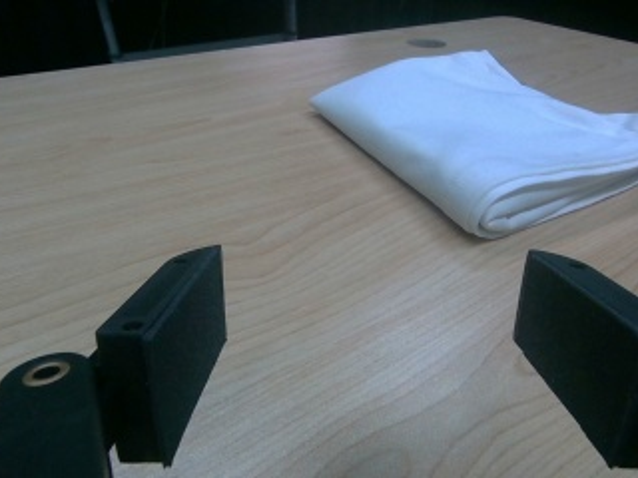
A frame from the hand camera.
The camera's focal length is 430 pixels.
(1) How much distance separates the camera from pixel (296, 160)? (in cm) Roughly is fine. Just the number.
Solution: 28
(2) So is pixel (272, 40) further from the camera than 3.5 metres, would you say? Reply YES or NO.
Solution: NO
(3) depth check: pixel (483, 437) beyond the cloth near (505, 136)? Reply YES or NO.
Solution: NO
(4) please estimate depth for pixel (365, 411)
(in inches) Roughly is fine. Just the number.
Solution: 5
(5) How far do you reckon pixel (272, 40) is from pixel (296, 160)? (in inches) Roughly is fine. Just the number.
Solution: 67
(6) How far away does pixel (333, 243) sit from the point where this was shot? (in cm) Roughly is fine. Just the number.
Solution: 21
